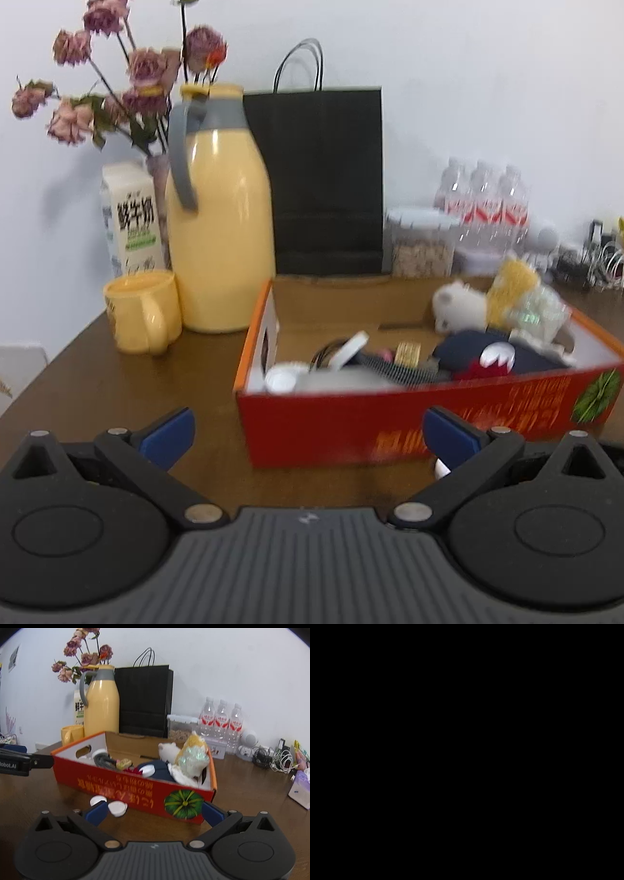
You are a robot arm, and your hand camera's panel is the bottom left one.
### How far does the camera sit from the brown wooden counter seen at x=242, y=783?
Roughly 353 millimeters.

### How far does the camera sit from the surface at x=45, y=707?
Roughly 821 millimeters.

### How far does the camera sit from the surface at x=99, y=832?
Roughly 64 millimeters.

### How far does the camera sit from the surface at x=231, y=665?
Roughly 451 millimeters.

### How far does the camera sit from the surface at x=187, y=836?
Roughly 196 millimeters.

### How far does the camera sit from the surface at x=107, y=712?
Roughly 460 millimeters.

